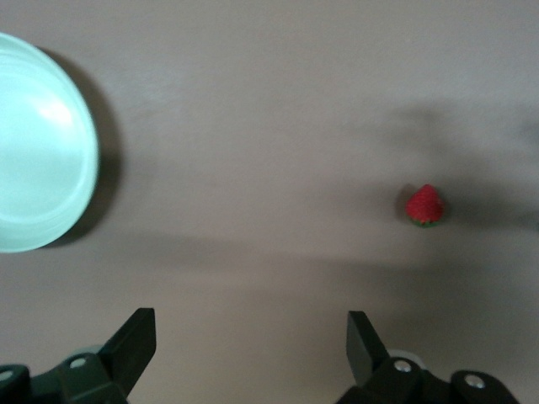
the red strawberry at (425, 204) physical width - 31 mm
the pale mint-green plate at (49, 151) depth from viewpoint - 312 mm
